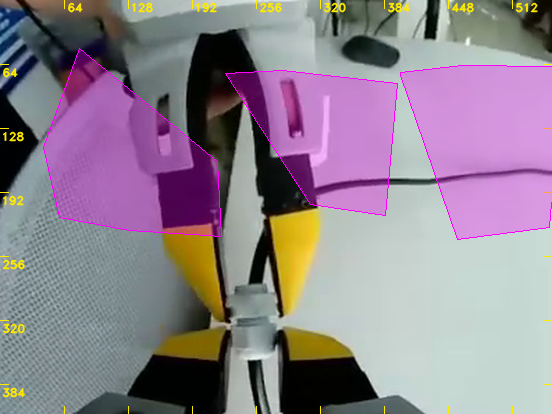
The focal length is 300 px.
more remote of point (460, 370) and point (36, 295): Point (460, 370).
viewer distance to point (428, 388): 19.0 cm.
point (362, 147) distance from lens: 33.4 cm.
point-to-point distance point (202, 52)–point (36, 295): 20.2 cm.
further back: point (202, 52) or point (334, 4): Point (334, 4).
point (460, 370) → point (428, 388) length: 3.5 cm.
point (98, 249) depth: 21.7 cm.
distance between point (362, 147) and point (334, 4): 137.9 cm.
